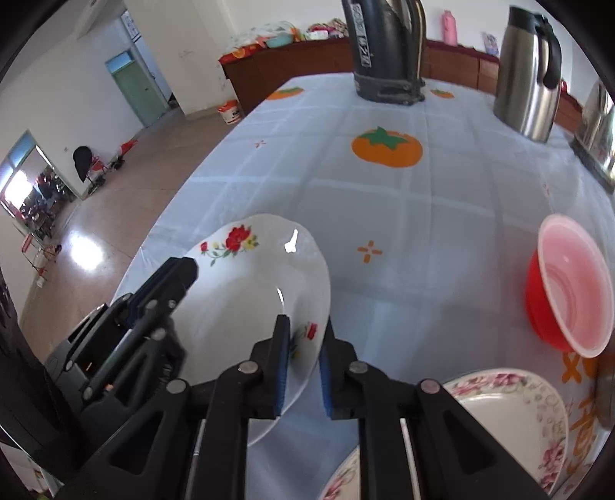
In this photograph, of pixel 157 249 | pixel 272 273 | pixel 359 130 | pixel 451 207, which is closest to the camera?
pixel 272 273

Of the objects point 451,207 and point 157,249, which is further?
point 157,249

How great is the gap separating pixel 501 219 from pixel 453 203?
5.5 centimetres

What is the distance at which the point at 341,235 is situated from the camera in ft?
0.65

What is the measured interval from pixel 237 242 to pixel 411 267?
0.13 m

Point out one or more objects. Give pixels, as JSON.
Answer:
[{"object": "black flask", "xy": [384, 46]}, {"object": "steel jug", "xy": [527, 73]}]

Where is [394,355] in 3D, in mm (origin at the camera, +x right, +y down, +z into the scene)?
(62, 61, 140)

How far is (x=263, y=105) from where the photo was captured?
1.366 ft

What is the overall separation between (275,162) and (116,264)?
2142 mm

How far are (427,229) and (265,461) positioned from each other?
0.22 metres

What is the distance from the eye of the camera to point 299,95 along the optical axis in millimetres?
404

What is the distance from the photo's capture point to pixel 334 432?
0.404ft

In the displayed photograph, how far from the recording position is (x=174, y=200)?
0.991ft

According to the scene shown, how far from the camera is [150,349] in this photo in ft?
0.28

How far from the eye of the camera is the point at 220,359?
0.15 m

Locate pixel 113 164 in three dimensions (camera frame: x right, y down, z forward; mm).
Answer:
(-3755, -1986, 3301)

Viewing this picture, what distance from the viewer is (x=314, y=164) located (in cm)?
25.8

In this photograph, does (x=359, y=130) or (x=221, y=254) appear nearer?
(x=221, y=254)
